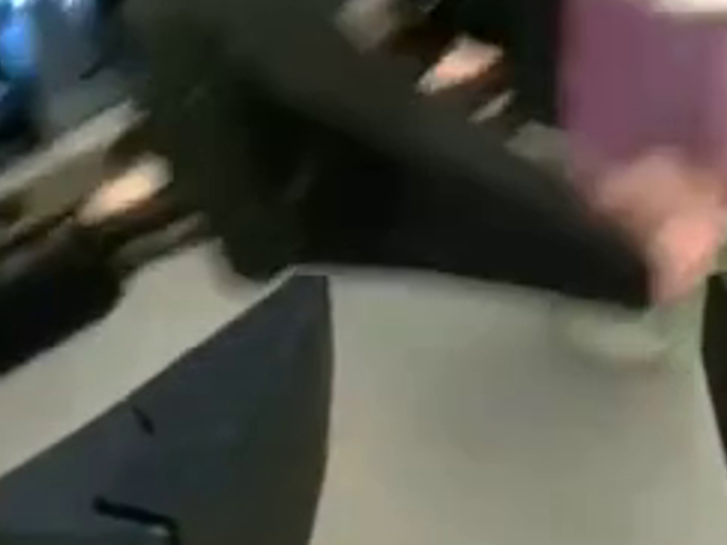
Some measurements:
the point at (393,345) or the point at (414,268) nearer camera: the point at (414,268)
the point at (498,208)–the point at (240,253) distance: 52 mm
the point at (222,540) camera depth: 73 mm
